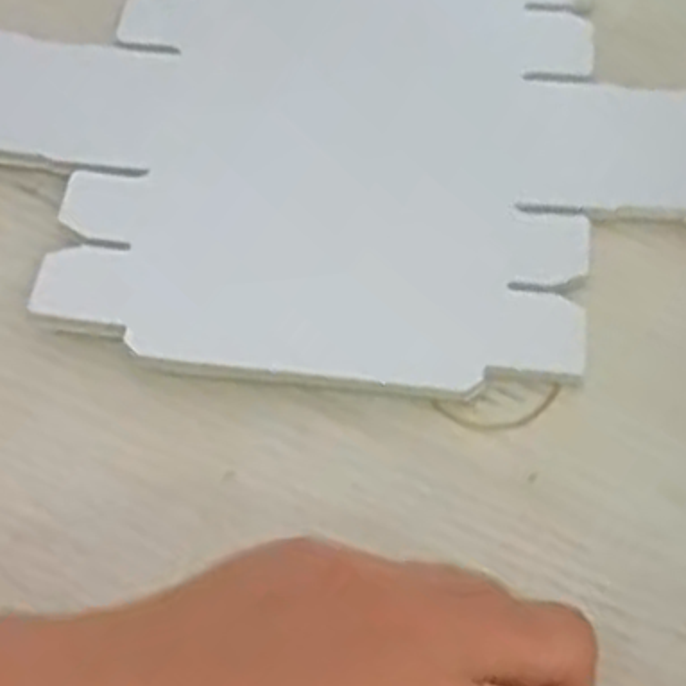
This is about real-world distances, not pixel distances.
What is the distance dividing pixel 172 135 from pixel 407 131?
7.4 centimetres

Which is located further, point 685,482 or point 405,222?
point 405,222

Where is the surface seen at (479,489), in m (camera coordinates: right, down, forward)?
(0.037, 0.040, 0.329)

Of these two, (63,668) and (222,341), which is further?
(222,341)

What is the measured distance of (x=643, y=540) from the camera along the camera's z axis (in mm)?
321

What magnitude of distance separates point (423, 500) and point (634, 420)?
0.065 meters

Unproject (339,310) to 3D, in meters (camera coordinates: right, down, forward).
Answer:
(-0.001, -0.009, 0.354)

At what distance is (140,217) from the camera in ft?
1.217

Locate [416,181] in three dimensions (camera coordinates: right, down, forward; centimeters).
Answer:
(2.3, -5.0, 37.9)

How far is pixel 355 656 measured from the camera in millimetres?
225

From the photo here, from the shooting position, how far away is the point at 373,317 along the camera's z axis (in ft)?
1.157

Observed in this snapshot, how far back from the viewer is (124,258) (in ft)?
1.187

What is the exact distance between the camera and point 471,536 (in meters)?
0.321

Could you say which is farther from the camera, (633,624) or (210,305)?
(210,305)

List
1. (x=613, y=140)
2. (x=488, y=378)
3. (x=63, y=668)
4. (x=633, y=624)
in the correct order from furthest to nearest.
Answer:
(x=613, y=140), (x=488, y=378), (x=633, y=624), (x=63, y=668)

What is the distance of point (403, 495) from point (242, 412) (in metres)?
0.051

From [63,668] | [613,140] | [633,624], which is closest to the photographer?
[63,668]

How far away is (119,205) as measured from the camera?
14.68 inches

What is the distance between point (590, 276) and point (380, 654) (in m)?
0.170

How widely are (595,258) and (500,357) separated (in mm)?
46

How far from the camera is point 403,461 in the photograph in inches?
13.12

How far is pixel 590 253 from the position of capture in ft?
1.197
